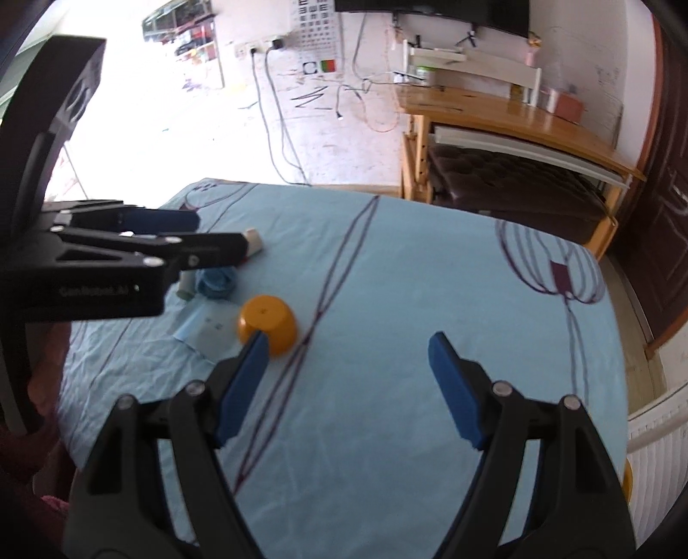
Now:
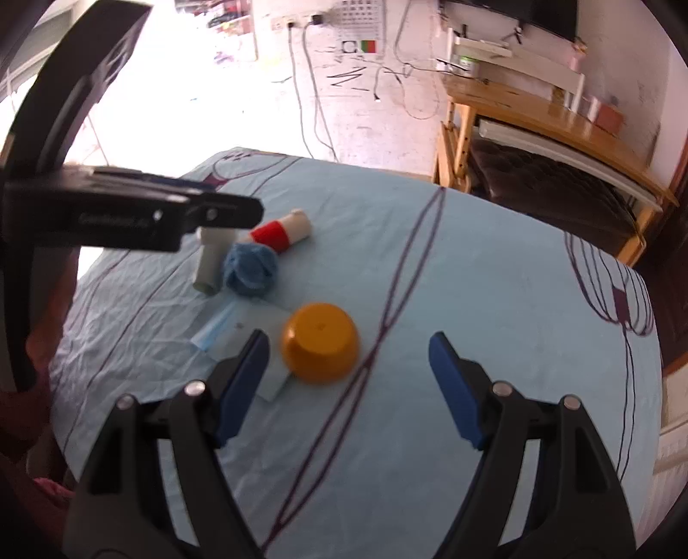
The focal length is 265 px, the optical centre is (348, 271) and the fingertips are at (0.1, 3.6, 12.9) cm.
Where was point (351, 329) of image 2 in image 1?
[285, 312]
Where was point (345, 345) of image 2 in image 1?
[280, 323]
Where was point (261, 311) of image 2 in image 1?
[224, 308]
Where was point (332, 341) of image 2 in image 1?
[271, 321]
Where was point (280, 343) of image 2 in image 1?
[236, 330]
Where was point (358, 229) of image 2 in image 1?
[301, 239]
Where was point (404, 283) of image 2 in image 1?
[336, 277]
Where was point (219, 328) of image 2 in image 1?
[193, 323]
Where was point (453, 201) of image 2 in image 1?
[384, 207]
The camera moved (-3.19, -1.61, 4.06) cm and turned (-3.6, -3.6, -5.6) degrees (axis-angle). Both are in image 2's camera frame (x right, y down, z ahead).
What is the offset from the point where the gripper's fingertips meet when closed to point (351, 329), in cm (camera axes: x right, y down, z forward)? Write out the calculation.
In image 1: (285, 312)
Lens distortion: small
Corrected for the turn = (285, 312) rotated by (3.6, 3.6, 5.6) degrees = (300, 289)
Shift in x = 300 − 351 = -51 px
Pixels from centre = 300 − 348 = -48 px
Depth = (focal length × move right − pixels from centre × move ahead) / shift = (265 × (-3.19) − (-48) × 4.06) / (-51) = (-845.35 − (-194.88)) / (-51) = -650.47 / (-51) = 12.8 cm
Right of the camera = (x − centre x) × depth / focal length = (351 − 348) × 12.8 / 265 = 0.1 cm
Down from the camera = (y − centre y) × depth / focal length = (329 − 271) × 12.8 / 265 = 2.8 cm
Offset = (right, down, depth) − fingertips = (0.1, 2.8, 12.8) − (0.1, 3.6, 12.9) = (0.0, -0.8, -0.1) cm
Would the fingertips close on that exact spot? yes
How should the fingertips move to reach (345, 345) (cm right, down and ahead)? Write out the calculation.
In image 1: (280, 323)
Lens distortion: small
Corrected for the turn = (280, 323) rotated by (3.6, 3.6, 5.6) degrees = (294, 299)
Shift in x = 294 − 345 = -51 px
Pixels from centre = 294 − 348 = -54 px
Depth = (focal length × move right − pixels from centre × move ahead) / shift = (265 × (-3.19) − (-54) × 4.06) / (-51) = (-845.35 − (-219.24)) / (-51) = -626.11 / (-51) = 12.3 cm
Right of the camera = (x − centre x) × depth / focal length = (345 − 348) × 12.3 / 265 = -0.1 cm
Down from the camera = (y − centre y) × depth / focal length = (345 − 271) × 12.3 / 265 = 3.4 cm
Offset = (right, down, depth) − fingertips = (-0.1, 3.4, 12.3) − (0.1, 3.6, 12.9) = (-0.2, -0.2, -0.6) cm
Would the fingertips close on that exact spot? yes
